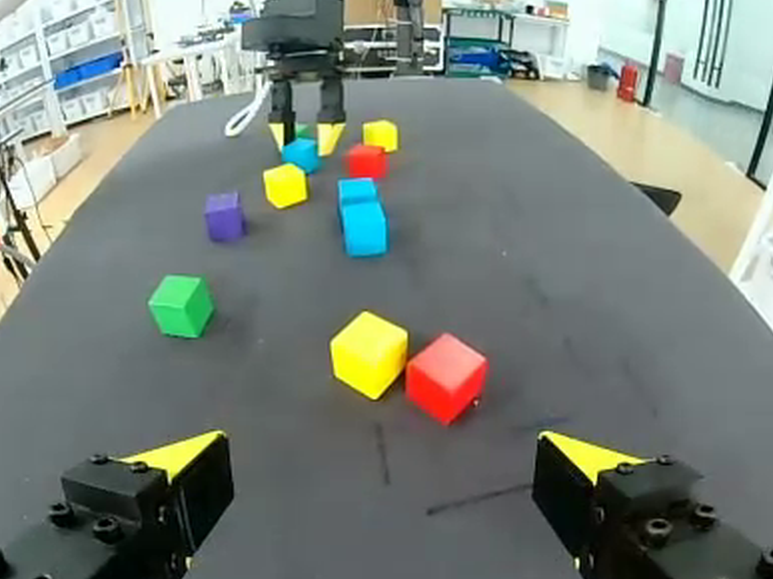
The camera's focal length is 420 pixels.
A grasp on the yellow cube at pixel x=370, y=350 requires a jaw opening of about 39 millimeters.
Comparing the purple cube at pixel x=222, y=214 and the yellow cube at pixel x=370, y=350, the smaller distance from the camera belongs to the yellow cube.
Between the red cube at pixel x=446, y=374 and the green cube at pixel x=182, y=306, the object deeper in the scene is the green cube.
